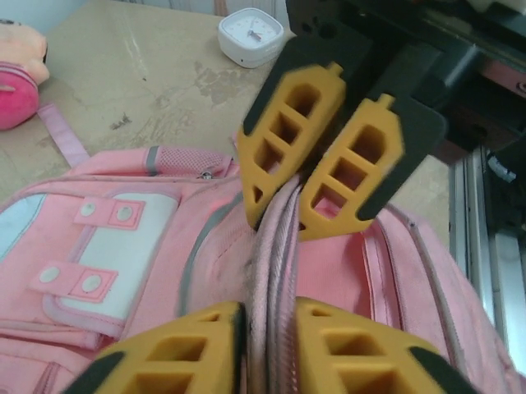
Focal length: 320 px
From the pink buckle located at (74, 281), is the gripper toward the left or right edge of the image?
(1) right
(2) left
1

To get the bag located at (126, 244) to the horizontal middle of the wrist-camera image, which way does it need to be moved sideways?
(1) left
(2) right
2

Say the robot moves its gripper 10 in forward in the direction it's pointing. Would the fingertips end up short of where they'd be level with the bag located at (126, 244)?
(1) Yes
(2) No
2

